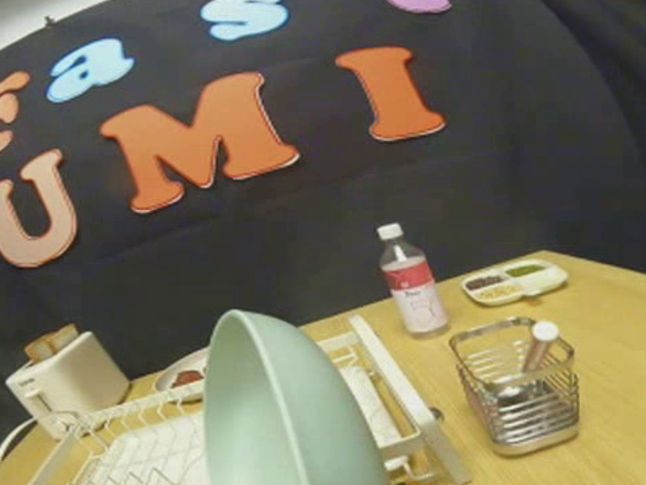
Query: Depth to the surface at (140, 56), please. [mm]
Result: 818 mm
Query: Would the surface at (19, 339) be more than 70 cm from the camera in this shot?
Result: yes
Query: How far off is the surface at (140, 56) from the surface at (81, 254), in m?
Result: 0.504 m
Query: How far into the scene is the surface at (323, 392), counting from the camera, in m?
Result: 0.108 m
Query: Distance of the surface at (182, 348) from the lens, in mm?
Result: 899 mm
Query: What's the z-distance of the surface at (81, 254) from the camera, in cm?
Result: 86.9 cm
